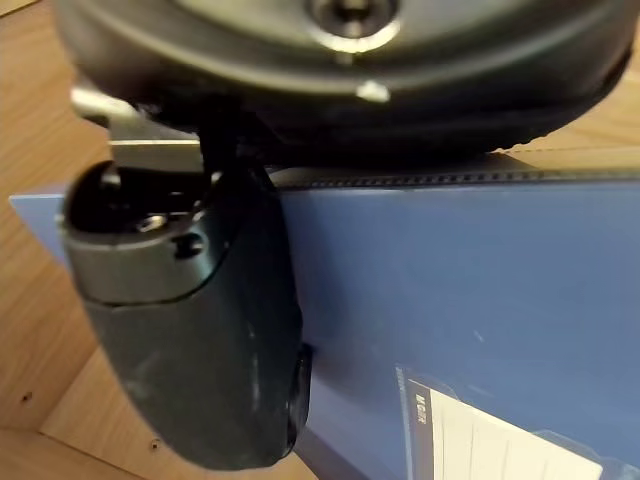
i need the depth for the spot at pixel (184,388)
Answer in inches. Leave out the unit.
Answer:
2
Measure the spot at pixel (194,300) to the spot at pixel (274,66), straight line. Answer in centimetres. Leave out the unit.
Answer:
4
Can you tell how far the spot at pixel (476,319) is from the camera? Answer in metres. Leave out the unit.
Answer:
0.06
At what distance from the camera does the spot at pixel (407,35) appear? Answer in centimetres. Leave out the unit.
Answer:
4
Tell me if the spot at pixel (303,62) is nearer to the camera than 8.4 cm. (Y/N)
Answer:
Y
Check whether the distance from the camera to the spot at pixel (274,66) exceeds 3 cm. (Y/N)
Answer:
Y
